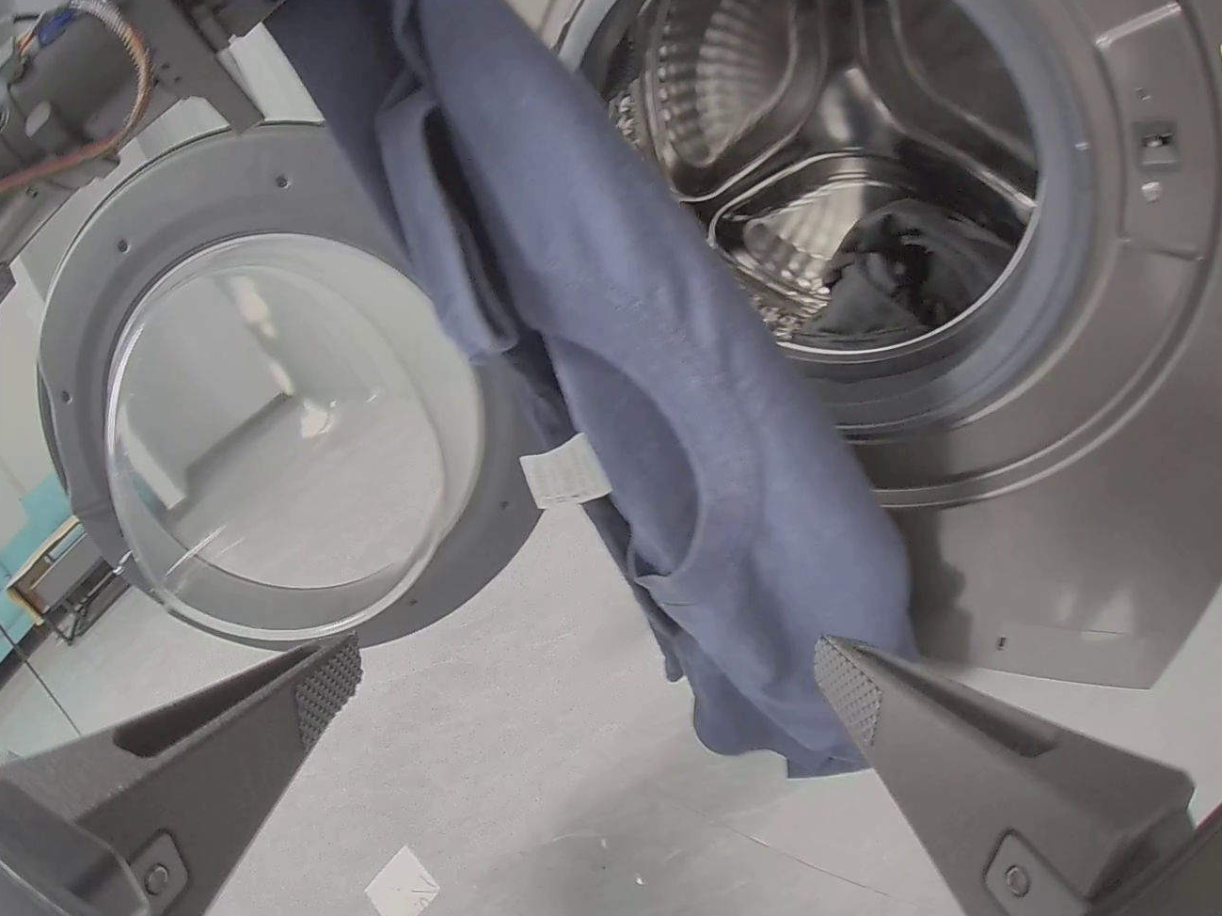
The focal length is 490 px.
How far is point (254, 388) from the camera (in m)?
0.33
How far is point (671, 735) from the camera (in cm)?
46.1
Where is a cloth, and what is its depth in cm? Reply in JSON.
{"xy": [915, 262], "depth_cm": 32.5}
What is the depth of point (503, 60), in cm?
14.0
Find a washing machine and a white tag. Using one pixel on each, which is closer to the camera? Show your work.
Washing machine: at (953, 17), depth ≈ 29.3 cm
White tag: at (564, 479), depth ≈ 20.1 cm
Comparison: 20.1 < 29.3
Closer: white tag
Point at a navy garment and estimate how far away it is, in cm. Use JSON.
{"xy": [551, 247], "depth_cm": 16.0}
